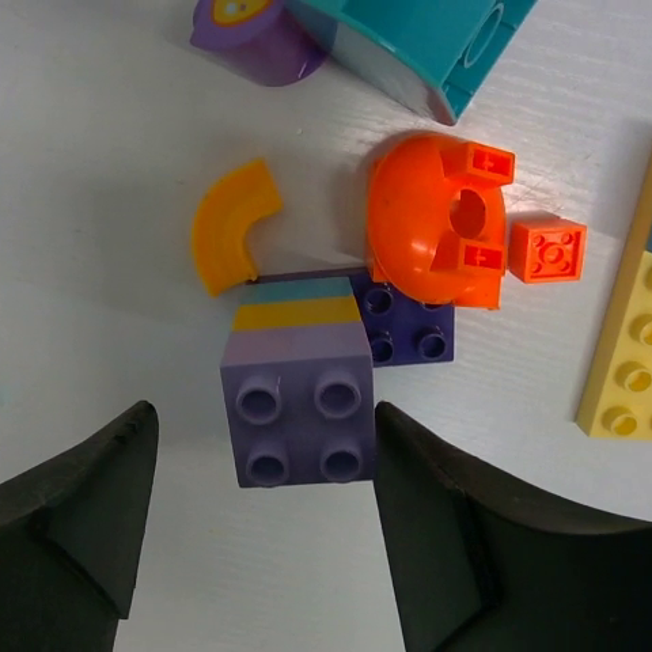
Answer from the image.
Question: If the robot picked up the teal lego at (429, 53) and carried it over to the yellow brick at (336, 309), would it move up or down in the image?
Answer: Down.

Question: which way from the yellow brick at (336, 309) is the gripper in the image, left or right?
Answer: Left.

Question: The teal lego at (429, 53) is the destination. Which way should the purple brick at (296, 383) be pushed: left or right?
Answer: Right.

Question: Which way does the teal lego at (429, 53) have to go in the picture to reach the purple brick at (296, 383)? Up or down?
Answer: Down.

